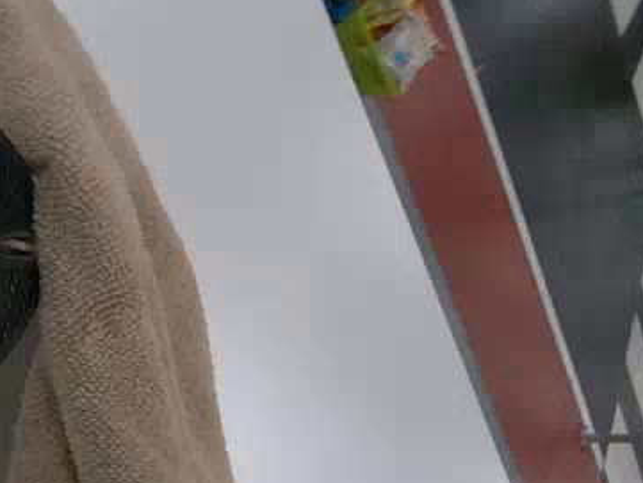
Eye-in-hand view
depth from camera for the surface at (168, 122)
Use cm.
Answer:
It's about 34.1 cm away.
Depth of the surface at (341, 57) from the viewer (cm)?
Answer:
48.5 cm or so.
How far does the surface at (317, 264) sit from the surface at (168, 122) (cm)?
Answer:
Close to 13.4 cm.
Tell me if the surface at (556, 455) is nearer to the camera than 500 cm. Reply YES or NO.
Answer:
YES
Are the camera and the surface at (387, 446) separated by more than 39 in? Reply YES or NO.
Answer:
NO
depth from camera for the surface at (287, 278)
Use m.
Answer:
The surface at (287, 278) sits about 0.400 m away.
